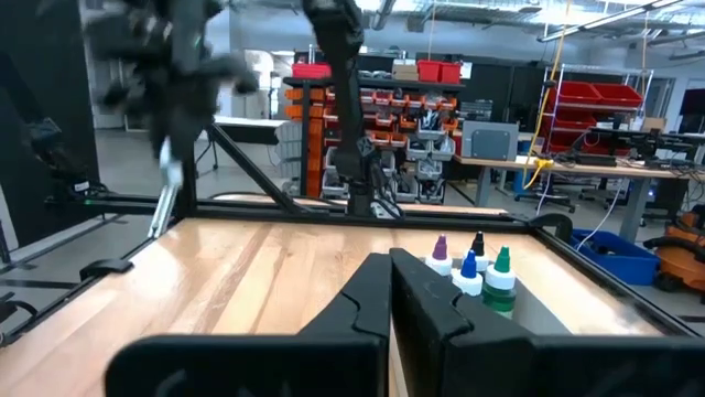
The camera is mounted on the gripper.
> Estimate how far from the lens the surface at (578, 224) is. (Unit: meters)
3.216 m.
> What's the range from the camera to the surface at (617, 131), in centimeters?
337.0 cm.
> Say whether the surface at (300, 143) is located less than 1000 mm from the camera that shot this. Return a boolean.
False
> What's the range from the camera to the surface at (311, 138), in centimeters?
263.6 cm.
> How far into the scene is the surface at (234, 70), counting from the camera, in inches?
13.6 in.
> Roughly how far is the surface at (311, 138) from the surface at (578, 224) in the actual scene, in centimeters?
252.6 cm.
